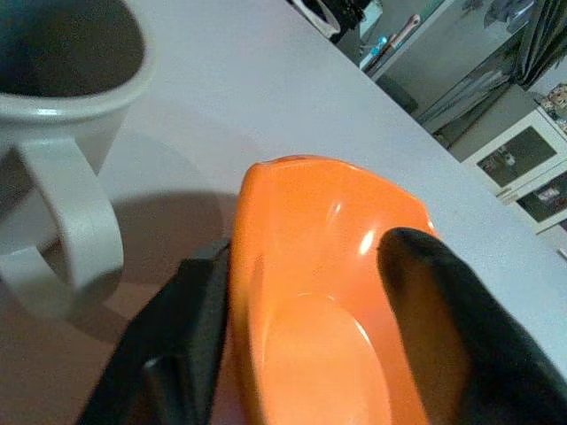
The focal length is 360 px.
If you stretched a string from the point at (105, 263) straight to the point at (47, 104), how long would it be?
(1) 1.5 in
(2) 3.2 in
(1)
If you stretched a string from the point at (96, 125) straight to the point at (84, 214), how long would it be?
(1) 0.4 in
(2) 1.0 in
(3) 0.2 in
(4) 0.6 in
(2)
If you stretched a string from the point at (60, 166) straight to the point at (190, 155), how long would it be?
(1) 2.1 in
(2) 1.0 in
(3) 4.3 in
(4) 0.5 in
(3)
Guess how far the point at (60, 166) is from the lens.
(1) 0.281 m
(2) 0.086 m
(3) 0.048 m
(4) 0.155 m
(2)
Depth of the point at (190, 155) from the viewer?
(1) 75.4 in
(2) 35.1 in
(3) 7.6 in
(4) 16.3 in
(3)
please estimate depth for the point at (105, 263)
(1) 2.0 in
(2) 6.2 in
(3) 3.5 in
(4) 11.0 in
(3)
